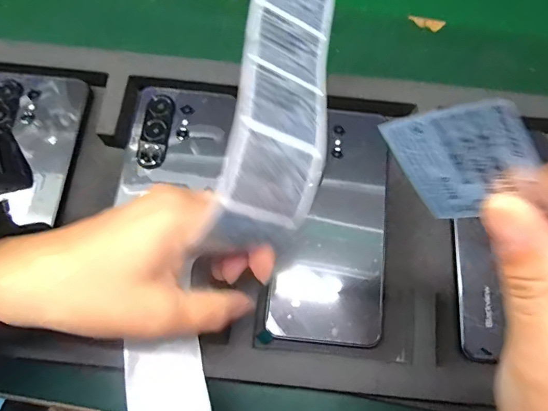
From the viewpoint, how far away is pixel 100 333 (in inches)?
7.22

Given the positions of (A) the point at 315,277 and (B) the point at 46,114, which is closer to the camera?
(A) the point at 315,277

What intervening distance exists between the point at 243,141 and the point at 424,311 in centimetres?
17.3

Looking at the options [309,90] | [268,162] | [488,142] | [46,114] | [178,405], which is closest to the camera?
[488,142]

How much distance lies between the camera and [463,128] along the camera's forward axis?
0.101 m

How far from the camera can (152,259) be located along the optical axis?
0.183 meters

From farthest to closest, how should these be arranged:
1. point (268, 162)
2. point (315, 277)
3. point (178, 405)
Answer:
1. point (315, 277)
2. point (178, 405)
3. point (268, 162)

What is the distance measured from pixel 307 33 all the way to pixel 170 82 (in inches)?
5.39

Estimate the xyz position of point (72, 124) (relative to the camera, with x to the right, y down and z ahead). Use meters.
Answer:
(-0.151, -0.061, 0.319)

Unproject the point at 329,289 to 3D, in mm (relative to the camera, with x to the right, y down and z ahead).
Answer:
(39, 58, 282)

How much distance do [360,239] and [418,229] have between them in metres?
0.046

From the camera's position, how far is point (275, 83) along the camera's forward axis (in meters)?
0.198

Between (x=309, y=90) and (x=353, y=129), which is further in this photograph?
(x=353, y=129)

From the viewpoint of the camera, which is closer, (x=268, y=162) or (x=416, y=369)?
(x=268, y=162)

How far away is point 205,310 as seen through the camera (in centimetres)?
19.7

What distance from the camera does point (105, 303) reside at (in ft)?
0.585

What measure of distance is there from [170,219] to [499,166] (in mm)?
133

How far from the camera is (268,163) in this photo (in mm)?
185

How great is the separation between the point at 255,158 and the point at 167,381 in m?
0.150

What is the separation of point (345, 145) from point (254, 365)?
168mm

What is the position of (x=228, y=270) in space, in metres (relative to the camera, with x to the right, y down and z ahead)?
(-0.025, 0.036, 0.232)

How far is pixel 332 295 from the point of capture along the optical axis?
0.925 feet

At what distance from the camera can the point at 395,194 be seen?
30.8 centimetres
